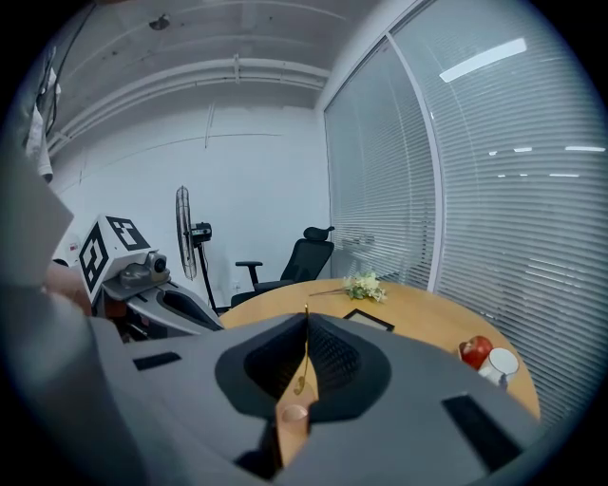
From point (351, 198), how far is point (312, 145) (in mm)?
895

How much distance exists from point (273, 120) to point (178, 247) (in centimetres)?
181.2

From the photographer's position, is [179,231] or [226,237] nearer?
[179,231]

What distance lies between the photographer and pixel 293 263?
1346mm

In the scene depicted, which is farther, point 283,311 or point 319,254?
point 319,254

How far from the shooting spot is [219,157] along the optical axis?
129.4 cm

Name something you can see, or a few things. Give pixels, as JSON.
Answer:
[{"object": "small pinkish cup", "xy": [294, 416]}, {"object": "spoon", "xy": [299, 385]}]

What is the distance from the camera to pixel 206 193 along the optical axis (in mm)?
1317

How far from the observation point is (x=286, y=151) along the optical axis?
4.705 feet

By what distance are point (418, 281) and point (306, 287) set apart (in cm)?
58.1

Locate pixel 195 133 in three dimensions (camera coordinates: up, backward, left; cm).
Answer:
(128.1, -117.0, 129.6)

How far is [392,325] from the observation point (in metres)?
0.370

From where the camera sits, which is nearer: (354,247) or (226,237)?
(354,247)

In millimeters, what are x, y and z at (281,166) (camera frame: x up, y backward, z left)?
(837, -1444, 272)

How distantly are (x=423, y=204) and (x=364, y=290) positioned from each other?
0.501m

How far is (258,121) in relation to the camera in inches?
52.39

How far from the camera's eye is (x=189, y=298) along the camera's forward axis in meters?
0.141

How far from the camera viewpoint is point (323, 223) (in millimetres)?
1592
